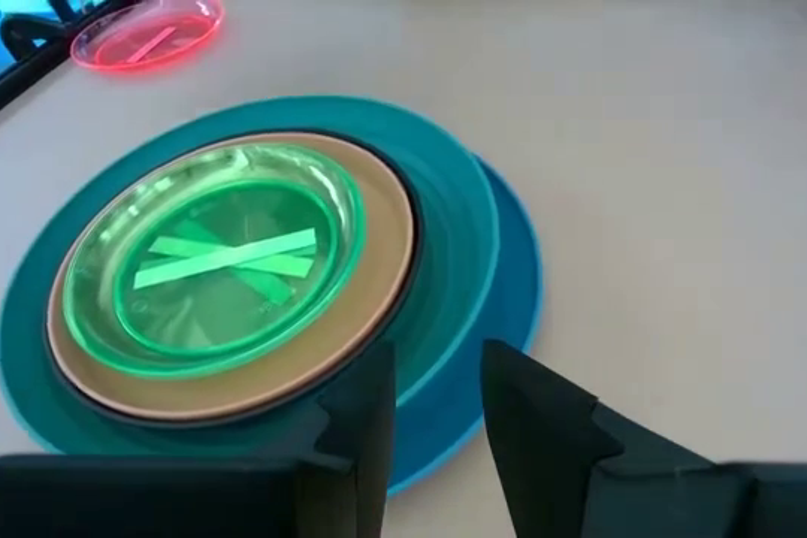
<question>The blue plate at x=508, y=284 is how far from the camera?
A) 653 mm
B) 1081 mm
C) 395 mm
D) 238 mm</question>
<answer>D</answer>
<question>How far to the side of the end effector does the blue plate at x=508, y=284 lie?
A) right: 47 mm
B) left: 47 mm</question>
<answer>A</answer>
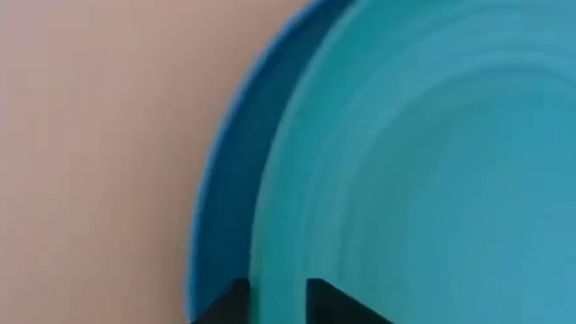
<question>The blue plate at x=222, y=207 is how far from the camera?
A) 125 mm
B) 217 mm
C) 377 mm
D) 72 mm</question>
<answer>A</answer>
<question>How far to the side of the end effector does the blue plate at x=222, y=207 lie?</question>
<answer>left: 15 mm</answer>
